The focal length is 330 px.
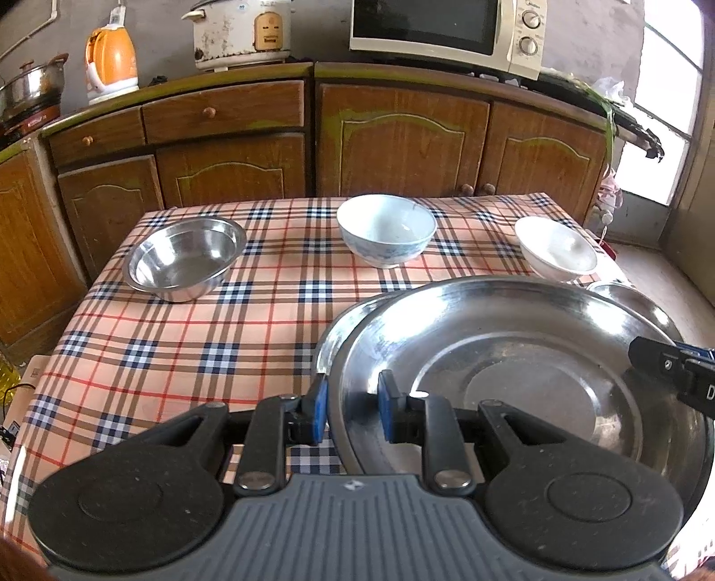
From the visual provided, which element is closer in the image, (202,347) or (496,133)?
(202,347)

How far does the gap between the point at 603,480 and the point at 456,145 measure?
0.75 meters

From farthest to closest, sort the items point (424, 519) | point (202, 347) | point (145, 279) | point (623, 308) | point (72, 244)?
point (72, 244) > point (145, 279) > point (202, 347) > point (623, 308) > point (424, 519)

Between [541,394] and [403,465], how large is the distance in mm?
95

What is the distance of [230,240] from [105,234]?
654mm

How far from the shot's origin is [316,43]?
845mm

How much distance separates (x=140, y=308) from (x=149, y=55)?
1105 millimetres

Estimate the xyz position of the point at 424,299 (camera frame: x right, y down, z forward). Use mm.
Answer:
(42, -4, 203)

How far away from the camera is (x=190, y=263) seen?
418 mm

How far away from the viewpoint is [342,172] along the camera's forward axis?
0.71 meters

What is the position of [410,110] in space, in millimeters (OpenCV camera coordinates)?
(114, -412, 611)

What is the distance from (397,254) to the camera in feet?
1.29

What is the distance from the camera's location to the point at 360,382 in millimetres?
164

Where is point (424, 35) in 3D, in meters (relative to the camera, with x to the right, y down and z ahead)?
(0.153, -0.602, 0.551)

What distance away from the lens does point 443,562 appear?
0.04 metres

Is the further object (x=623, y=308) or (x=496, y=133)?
(x=496, y=133)

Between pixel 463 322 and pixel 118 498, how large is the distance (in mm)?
202

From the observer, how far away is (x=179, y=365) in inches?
12.33

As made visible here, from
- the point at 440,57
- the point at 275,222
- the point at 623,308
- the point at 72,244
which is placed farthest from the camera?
the point at 72,244

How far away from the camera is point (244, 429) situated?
0.302ft

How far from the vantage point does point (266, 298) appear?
15.48 inches

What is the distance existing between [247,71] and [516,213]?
0.63 m
